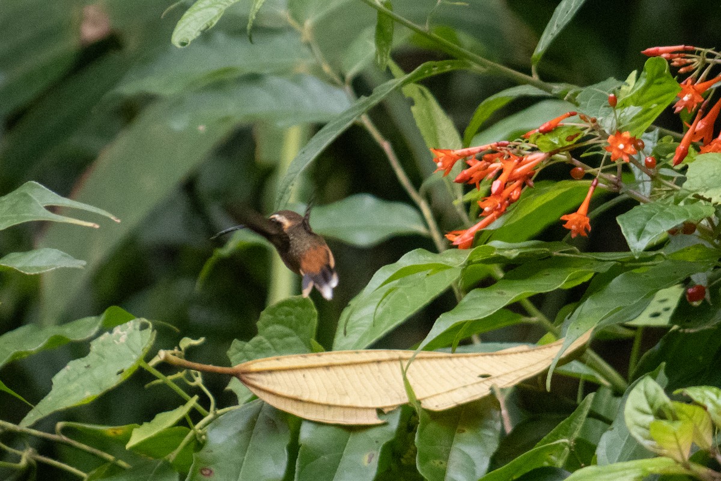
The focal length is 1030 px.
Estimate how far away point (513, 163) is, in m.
0.600
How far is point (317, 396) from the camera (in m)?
0.595
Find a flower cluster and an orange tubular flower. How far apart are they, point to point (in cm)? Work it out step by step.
Flower cluster: pixel (490, 169), depth ≈ 62.3 cm
Orange tubular flower: pixel (580, 216), depth ≈ 60.4 cm
Gap across the image ≈ 5.8 cm
Depth gap = 62.3 - 60.4 = 1.9 cm
Total distance = √(gap across the image² + depth gap²) = √(5.8² + 1.9²) = 6.1 cm
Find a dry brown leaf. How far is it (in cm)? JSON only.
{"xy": [382, 378], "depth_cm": 60.7}
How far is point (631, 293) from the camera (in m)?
0.560
